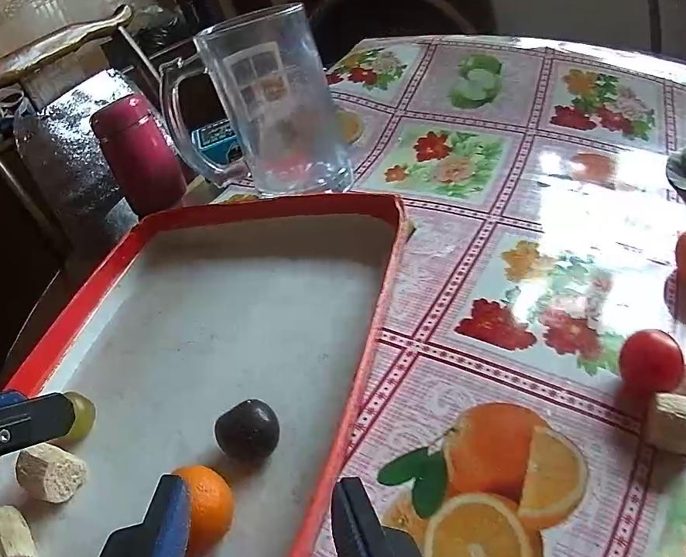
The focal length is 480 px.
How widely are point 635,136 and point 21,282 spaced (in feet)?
4.092

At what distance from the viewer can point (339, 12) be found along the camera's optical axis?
163.1 cm

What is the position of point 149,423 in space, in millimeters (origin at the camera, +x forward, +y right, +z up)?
(226, -100, -75)

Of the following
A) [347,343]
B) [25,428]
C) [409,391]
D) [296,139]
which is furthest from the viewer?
[296,139]

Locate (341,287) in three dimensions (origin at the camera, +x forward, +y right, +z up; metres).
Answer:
(0.278, -0.001, -0.005)

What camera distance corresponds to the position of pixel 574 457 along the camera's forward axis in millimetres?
171

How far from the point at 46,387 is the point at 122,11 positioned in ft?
2.653

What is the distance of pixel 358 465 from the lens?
0.190m

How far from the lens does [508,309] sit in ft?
0.796

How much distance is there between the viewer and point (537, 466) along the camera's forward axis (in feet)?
0.565

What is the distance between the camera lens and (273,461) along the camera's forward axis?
19.5cm

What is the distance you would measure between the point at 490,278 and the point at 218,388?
6.38 inches

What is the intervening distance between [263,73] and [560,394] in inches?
10.43

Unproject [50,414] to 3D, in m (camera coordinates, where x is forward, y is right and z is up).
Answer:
(0.163, -0.119, -0.053)

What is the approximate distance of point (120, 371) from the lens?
10.34 inches

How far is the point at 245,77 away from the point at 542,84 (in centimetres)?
27.3

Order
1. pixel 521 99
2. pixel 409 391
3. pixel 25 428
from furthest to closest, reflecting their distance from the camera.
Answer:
pixel 521 99
pixel 409 391
pixel 25 428

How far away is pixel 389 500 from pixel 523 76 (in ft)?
1.320

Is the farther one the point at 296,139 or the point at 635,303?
the point at 296,139

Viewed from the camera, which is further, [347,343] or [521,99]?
[521,99]

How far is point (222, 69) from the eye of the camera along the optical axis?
0.304 m

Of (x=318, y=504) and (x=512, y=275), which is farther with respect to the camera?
(x=512, y=275)

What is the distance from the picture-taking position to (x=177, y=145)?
33.3cm
